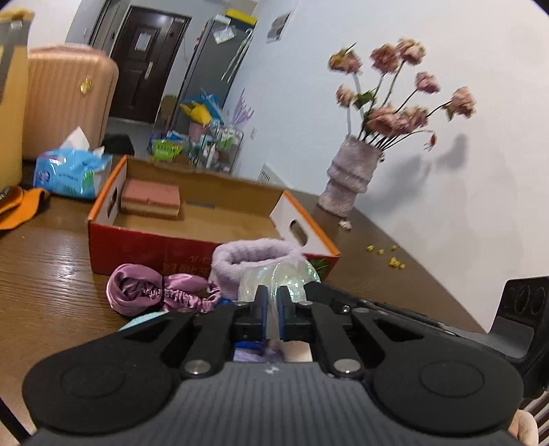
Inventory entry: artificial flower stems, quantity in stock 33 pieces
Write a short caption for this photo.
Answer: Black gripper over a cluttered tabletop
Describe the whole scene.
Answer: A black robotic gripper reaches over a brown table holding a pile of crumpled purple, maroon and white fabric-like items. Behind the pile is an open, shallow brown box with reddish-orange sides, with a blue and white pack to its left and a vase of dusty pink flowers to its right. Chairs, a doorway and a pale wall are visible in the background.
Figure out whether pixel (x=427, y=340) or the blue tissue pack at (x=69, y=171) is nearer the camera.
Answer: Pixel (x=427, y=340), by the look of it.
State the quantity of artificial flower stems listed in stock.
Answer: 33 pieces
